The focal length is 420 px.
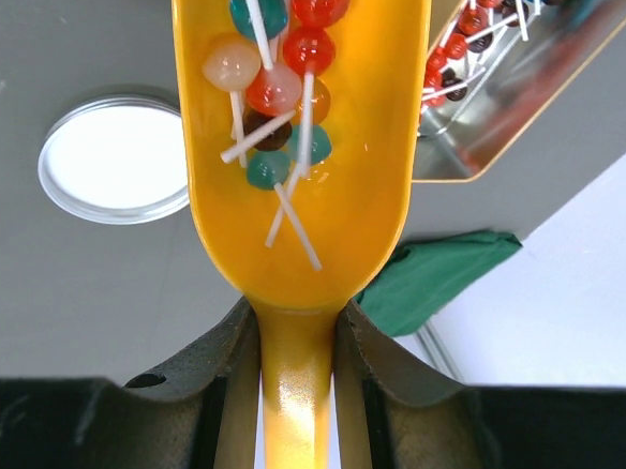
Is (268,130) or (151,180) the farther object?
(151,180)

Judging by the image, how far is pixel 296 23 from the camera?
10.0 cm

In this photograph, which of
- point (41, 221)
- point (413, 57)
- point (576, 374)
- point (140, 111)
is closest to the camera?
point (413, 57)

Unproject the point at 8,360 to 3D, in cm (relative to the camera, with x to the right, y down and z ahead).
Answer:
(-25.7, 10.6, 34.6)

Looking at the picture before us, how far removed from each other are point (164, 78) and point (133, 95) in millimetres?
17

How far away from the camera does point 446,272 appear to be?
0.529m

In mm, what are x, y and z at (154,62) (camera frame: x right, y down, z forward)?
(-72, -79, 191)

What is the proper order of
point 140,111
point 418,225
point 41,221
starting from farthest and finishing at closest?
point 418,225
point 41,221
point 140,111

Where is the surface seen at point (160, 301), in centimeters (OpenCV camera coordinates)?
(-13.3, 5.8, 36.3)

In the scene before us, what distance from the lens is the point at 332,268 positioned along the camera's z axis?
0.115 metres

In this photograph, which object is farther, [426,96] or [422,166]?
[422,166]

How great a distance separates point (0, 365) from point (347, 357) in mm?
383

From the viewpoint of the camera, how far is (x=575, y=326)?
0.576 m

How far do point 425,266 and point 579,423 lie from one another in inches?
18.11

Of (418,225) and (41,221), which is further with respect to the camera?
(418,225)

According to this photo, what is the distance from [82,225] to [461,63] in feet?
0.839

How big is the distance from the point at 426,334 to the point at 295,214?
0.722m

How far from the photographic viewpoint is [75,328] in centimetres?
34.5

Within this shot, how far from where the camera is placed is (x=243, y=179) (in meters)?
0.111

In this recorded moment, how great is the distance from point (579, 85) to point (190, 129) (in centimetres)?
36.3

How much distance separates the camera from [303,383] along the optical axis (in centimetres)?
12.3

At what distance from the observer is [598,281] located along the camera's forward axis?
0.546 metres

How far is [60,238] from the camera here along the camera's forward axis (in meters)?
0.256
